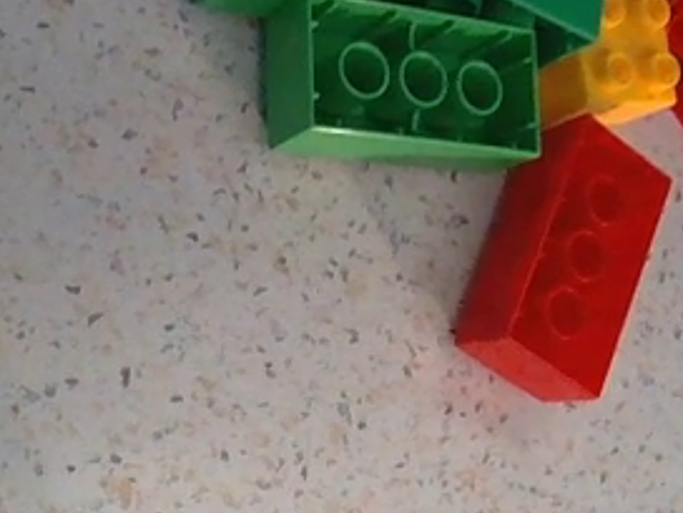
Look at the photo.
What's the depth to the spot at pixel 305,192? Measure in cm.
Roughly 24cm
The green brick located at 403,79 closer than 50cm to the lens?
Yep
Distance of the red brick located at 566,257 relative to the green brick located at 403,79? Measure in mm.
Roughly 59mm
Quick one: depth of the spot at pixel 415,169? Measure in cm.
Roughly 26cm
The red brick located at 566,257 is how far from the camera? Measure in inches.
Roughly 10in
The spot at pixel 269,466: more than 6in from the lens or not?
Yep
